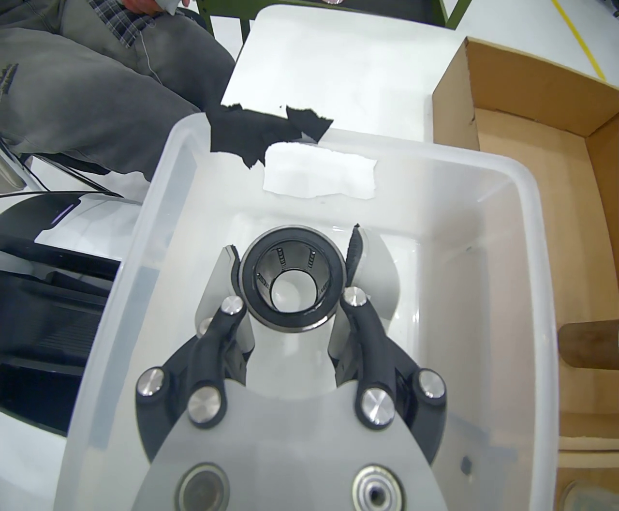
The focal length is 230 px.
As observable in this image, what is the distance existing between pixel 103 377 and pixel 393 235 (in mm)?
213

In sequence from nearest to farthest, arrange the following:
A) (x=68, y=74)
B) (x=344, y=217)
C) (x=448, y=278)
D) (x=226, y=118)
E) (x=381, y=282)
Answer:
(x=381, y=282), (x=226, y=118), (x=448, y=278), (x=344, y=217), (x=68, y=74)

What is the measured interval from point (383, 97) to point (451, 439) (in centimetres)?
31.9

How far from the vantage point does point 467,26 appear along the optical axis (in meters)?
1.28

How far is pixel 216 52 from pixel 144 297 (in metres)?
0.48

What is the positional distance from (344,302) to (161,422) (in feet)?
0.22

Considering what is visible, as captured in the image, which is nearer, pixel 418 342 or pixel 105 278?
pixel 418 342

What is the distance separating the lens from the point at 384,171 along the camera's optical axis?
137 mm

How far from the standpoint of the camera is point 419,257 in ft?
0.66

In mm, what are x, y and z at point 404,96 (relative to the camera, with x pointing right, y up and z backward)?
(121, 179, -263)

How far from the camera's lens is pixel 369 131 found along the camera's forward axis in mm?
247

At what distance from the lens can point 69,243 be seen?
0.44m

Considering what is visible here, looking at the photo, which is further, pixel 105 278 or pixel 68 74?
pixel 105 278

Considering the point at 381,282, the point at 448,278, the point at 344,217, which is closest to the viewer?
the point at 381,282

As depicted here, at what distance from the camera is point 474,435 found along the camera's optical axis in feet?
0.37

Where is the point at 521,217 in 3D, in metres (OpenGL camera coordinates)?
(0.114, 0.016, -0.113)

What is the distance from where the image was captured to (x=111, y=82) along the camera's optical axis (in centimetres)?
29.4

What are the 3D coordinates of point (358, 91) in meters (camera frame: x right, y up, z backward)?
(0.066, 0.184, -0.264)

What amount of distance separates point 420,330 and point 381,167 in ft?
0.44

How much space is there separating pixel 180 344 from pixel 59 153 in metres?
0.44

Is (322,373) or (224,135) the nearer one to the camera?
(224,135)

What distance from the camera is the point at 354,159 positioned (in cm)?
13.1

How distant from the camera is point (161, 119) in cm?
32.6
